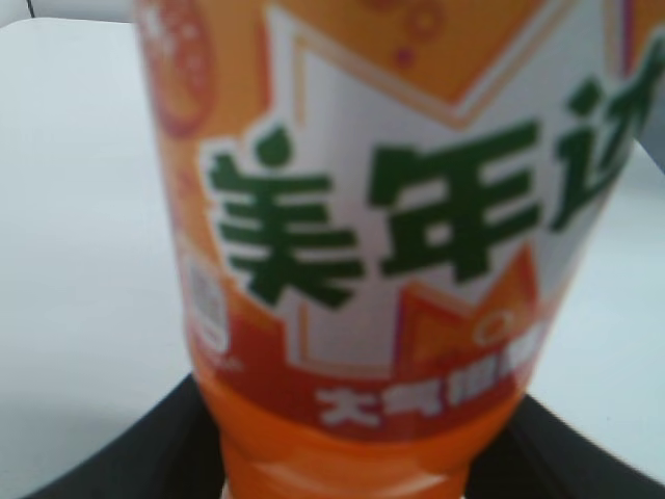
point <628, 222> camera distance (centimetres): 30.5
point <504, 474> camera distance (centimetres): 8.5
point <37, 350> camera distance (centimetres): 21.6
point <59, 165> camera distance (centimetres): 33.2
